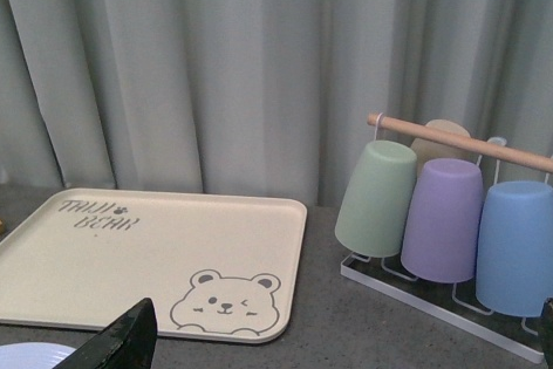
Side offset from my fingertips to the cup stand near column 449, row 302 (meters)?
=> Right 0.148 m
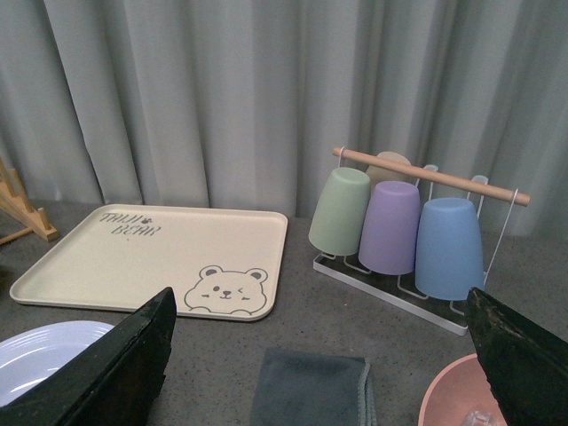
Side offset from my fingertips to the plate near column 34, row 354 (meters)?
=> Left 0.291 m
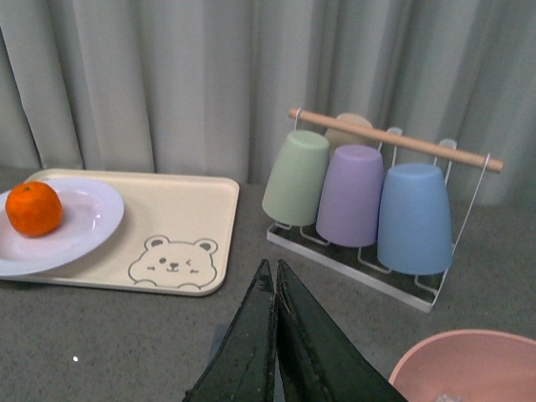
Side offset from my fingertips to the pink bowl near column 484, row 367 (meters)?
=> Right 0.192 m
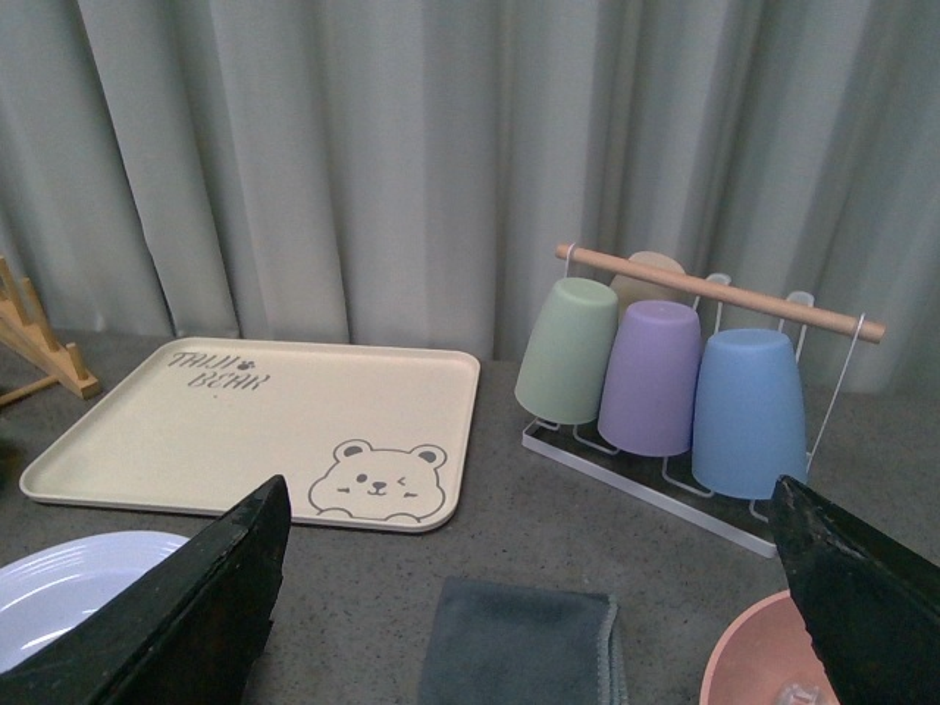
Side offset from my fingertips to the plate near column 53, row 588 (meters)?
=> Left 0.291 m
